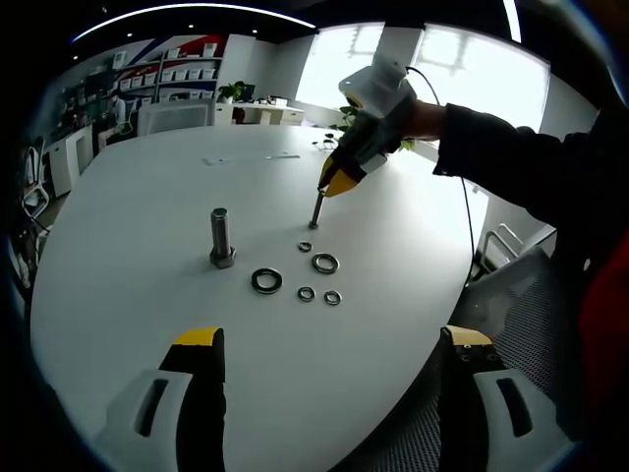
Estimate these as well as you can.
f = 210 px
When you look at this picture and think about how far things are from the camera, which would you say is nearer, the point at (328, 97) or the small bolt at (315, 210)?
The small bolt at (315, 210).
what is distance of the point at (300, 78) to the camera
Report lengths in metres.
~3.304 metres.
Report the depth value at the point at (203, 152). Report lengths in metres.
~0.495 metres.
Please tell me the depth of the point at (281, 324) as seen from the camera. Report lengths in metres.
~0.185 metres.
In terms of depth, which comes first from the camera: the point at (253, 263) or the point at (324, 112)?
The point at (253, 263).
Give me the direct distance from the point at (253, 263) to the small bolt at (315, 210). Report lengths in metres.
~0.125 metres.
